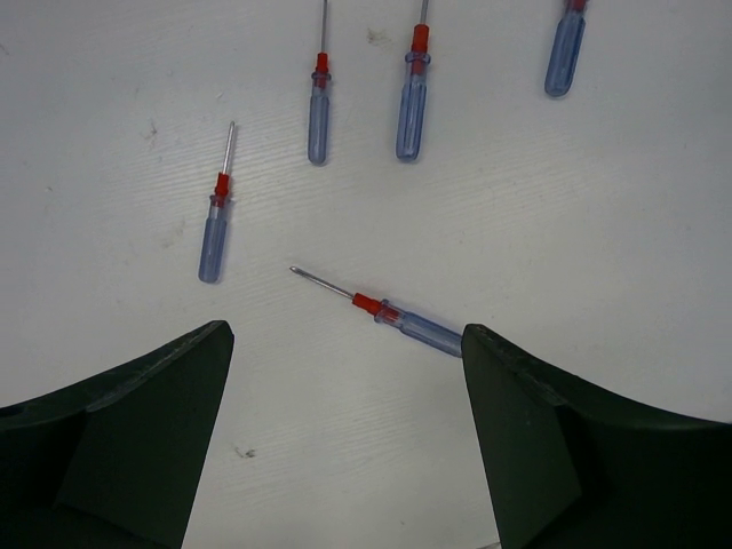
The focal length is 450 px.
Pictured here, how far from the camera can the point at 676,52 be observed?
363 millimetres

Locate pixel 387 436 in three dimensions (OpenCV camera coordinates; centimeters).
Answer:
(2.2, 13.0, 37.4)

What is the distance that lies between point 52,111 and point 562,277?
43.3cm

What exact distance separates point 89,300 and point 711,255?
51.9cm

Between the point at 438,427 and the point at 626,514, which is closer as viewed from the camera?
the point at 626,514

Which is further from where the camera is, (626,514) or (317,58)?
(317,58)

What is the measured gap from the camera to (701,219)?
37.2 centimetres

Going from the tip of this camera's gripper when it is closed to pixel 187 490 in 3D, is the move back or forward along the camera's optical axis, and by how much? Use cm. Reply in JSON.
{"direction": "back", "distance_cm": 3.5}

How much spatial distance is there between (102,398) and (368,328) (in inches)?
11.49

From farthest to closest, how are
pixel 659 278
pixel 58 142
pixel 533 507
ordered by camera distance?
pixel 659 278 > pixel 58 142 > pixel 533 507

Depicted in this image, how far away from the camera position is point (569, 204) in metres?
0.368

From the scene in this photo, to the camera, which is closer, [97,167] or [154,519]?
[154,519]

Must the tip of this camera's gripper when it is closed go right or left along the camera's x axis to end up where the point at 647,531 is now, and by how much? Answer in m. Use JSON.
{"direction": "right", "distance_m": 0.044}

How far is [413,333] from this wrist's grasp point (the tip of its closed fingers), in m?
0.212

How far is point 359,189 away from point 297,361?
0.149 metres

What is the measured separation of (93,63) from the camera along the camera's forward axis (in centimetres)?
34.8

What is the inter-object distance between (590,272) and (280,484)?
31.5 centimetres

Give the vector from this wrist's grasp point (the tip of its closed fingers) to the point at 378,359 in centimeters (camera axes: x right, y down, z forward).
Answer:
(1.9, 4.8, 22.0)

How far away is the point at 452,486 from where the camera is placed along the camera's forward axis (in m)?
0.379

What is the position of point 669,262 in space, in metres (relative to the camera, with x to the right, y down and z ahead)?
(0.260, -0.016, 0.374)

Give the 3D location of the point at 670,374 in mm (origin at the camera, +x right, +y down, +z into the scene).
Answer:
(266, 80, 379)

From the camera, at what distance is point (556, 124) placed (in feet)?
1.192

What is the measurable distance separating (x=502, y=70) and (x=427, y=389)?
268 millimetres

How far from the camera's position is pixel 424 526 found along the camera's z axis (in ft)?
1.247

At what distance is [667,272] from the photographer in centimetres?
37.4

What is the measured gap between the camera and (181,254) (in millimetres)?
359

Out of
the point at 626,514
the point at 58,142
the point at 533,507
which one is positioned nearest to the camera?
the point at 626,514
